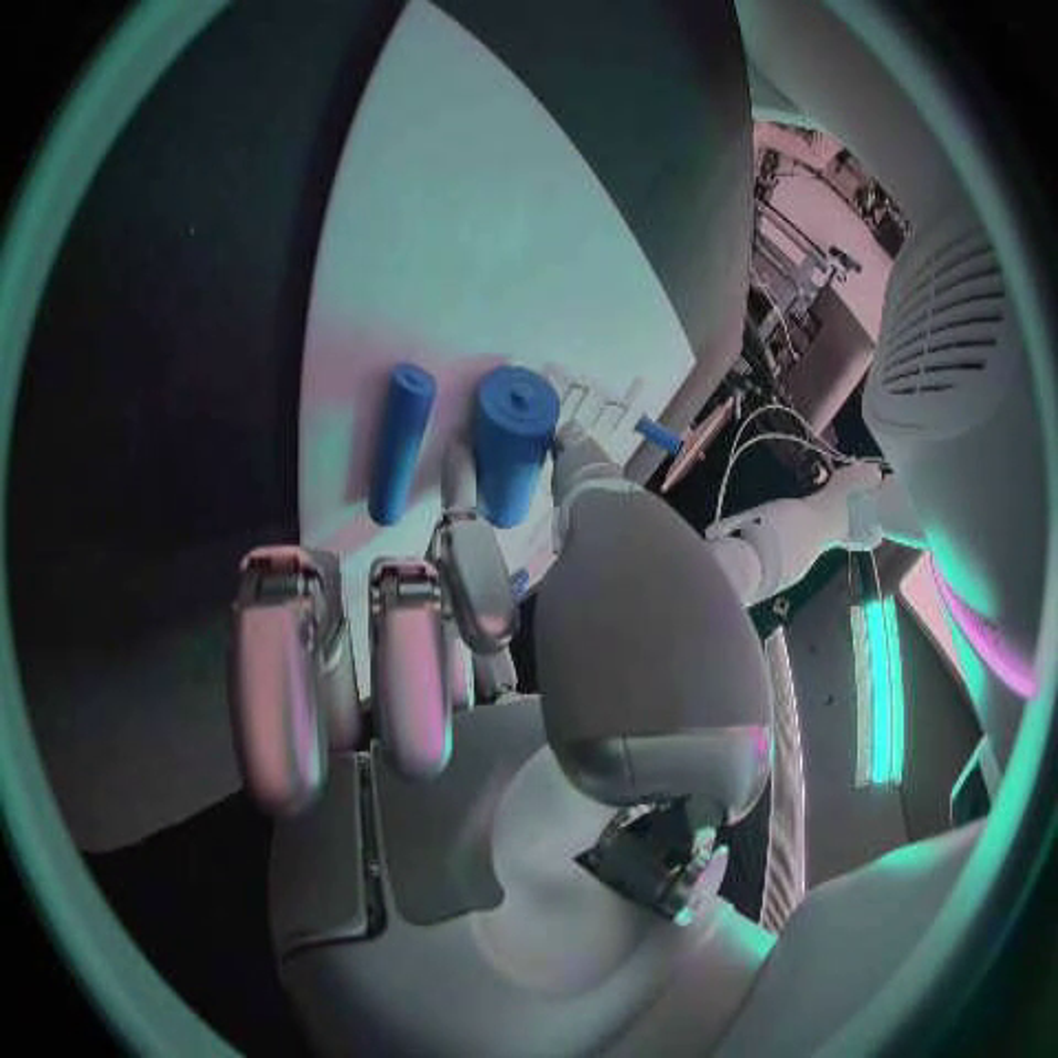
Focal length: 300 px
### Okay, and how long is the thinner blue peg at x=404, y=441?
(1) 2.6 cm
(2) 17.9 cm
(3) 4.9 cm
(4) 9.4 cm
3

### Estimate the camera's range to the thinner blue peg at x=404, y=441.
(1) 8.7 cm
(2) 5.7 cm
1

